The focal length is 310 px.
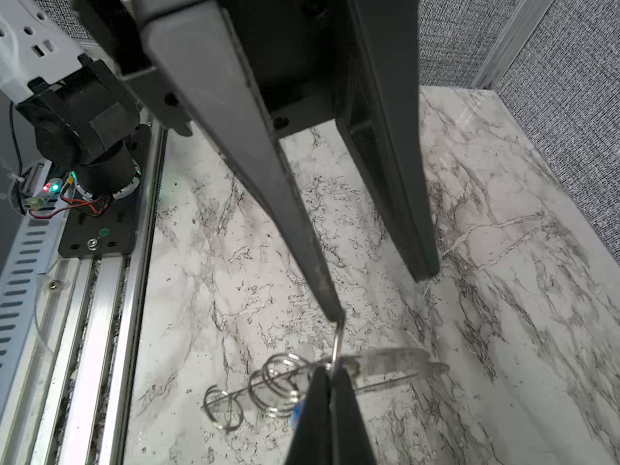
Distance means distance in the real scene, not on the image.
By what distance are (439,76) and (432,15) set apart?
15.1 centimetres

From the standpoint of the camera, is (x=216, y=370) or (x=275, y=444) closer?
(x=275, y=444)

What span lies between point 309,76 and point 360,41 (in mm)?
42

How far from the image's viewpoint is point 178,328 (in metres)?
0.350

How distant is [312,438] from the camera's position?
70 mm

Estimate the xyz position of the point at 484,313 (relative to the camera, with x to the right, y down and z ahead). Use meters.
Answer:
(0.234, 0.100, 0.406)

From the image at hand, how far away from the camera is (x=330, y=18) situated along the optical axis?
3.54 inches

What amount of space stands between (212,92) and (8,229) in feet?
1.437

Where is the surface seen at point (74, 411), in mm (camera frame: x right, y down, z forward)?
(-208, 148, 305)

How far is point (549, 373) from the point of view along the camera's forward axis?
14.89 inches

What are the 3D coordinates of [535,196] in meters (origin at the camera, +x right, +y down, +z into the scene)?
(0.414, -0.062, 0.534)

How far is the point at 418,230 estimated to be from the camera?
0.081m

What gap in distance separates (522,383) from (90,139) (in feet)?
1.744

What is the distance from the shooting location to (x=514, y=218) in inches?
19.69

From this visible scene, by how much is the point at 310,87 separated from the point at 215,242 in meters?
0.318

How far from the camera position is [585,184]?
55.4 centimetres

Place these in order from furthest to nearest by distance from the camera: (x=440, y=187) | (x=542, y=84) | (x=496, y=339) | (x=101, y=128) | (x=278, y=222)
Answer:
(x=542, y=84) → (x=440, y=187) → (x=496, y=339) → (x=101, y=128) → (x=278, y=222)

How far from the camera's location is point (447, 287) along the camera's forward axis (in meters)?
0.417

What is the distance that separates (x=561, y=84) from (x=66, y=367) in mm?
881

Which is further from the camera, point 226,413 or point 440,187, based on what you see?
point 440,187

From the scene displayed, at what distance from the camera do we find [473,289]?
42.2 centimetres

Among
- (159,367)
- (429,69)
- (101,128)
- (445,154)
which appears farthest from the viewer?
(429,69)

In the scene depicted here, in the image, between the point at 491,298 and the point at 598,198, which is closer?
the point at 491,298
